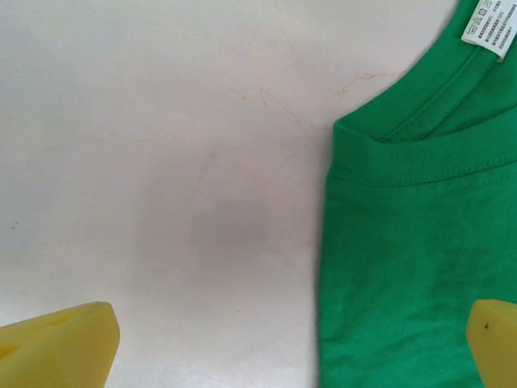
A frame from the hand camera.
For the part of the green t-shirt at (x=448, y=200) to be deleted by the crop, which half of the frame should be trimmed off, left or right? -> Right.
Sweeping sideways from the photo's centre, which direction gets you to the green t-shirt at (x=448, y=200) before you hit the edge, right or left? -> Right.
